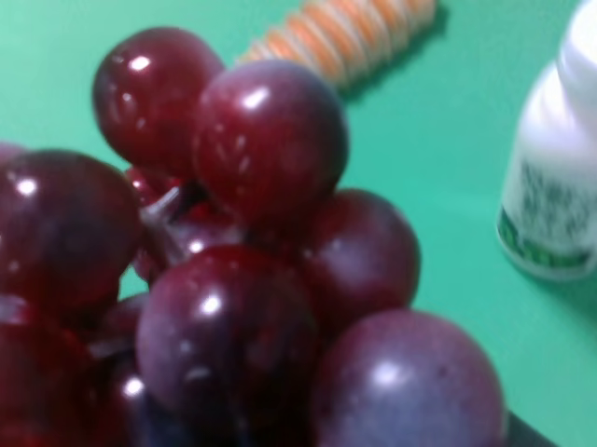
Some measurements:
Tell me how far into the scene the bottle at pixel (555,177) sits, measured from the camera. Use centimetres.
Somewhere near 20.1 centimetres.
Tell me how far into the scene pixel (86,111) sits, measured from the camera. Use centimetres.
Somewhere near 39.9 centimetres.
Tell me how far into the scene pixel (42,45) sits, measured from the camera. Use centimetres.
Somewhere near 43.9 centimetres.
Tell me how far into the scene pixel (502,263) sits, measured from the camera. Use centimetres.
Somewhere near 29.0 centimetres.
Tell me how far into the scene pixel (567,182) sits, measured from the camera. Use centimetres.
Somewhere near 19.9 centimetres.
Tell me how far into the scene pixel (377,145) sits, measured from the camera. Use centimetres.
Somewhere near 33.6 centimetres.
